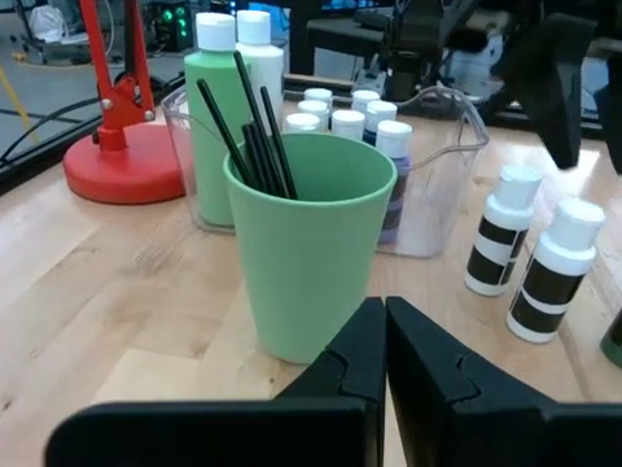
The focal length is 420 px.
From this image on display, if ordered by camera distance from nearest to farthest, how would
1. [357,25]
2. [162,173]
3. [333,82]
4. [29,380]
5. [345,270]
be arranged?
[345,270] → [29,380] → [162,173] → [333,82] → [357,25]

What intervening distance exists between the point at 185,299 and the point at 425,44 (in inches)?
21.11

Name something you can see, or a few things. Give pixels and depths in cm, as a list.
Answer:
- green cup (315, 240): 19.6 cm

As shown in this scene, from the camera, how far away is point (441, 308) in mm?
307

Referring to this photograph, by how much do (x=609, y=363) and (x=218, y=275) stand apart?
0.285m

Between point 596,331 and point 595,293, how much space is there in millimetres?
48

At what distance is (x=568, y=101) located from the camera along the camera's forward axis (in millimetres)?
222

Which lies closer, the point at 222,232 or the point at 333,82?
the point at 222,232

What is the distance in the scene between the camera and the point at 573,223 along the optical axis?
236 mm

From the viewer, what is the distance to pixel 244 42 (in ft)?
1.148

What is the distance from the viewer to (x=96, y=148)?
0.445m

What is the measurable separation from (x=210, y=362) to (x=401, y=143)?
0.205 m

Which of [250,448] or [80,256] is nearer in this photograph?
[250,448]

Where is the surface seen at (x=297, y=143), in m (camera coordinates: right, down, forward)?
(-0.008, -0.053, 0.250)

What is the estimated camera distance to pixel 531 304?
26.7 cm

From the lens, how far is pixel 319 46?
41.85 inches

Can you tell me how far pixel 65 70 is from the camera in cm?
371.5

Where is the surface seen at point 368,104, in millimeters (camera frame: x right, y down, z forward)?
(52, -114, 371)
